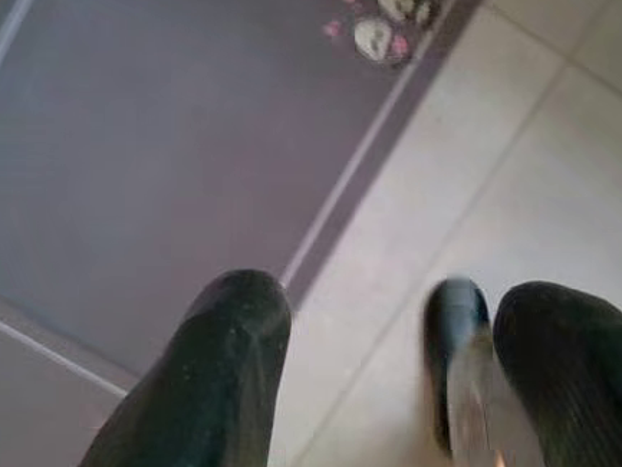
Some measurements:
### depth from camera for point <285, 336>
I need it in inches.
3.7 inches

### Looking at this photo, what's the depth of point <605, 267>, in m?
0.607 metres

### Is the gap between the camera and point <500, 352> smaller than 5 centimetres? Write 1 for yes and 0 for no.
0

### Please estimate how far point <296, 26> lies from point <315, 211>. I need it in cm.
19.7 centimetres

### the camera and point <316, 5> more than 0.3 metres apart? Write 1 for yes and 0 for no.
1

